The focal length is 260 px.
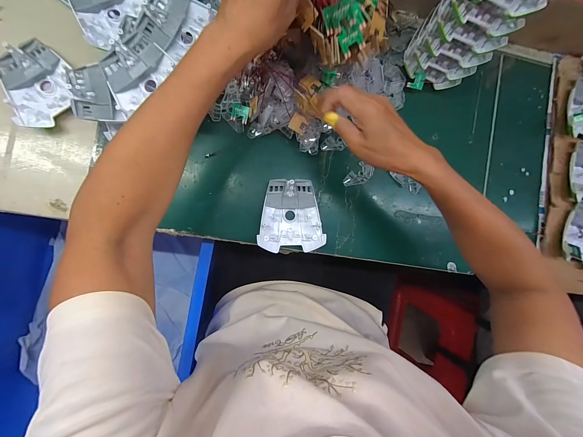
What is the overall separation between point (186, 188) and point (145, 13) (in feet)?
0.75

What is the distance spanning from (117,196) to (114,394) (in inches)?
5.69

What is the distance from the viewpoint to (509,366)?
9.56 inches

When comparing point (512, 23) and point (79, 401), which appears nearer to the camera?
point (79, 401)

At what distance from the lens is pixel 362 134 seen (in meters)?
0.29

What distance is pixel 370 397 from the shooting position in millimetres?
249

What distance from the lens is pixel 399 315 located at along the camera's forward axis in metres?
1.00

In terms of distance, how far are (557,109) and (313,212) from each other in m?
0.50

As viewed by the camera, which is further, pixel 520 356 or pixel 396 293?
pixel 396 293

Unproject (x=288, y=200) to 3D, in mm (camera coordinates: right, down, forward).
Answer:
(-5, -28, 402)

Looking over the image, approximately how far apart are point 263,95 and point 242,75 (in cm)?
4.0

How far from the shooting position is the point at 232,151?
0.40m

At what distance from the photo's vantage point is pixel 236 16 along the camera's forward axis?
0.771 feet

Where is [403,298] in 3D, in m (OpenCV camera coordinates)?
(0.436, 0.314, 0.995)

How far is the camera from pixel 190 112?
23.6 cm

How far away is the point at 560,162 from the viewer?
18.15 inches

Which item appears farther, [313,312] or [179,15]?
[313,312]

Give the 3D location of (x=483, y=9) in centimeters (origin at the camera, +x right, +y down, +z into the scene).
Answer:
(25.0, -27.2, 33.3)

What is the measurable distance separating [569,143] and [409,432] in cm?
56.3

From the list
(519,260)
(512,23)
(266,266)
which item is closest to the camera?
(519,260)

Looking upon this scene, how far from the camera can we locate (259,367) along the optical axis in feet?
0.85

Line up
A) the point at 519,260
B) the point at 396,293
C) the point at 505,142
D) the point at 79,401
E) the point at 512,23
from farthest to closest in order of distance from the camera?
1. the point at 396,293
2. the point at 505,142
3. the point at 512,23
4. the point at 519,260
5. the point at 79,401

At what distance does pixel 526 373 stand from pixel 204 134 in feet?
1.53
